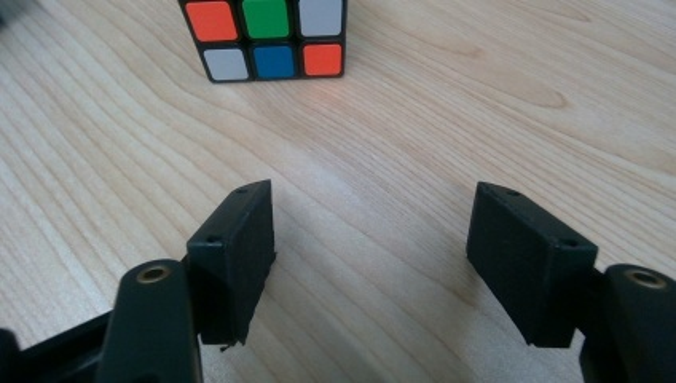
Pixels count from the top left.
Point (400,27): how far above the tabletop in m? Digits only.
0.000
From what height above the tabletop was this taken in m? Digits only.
0.101
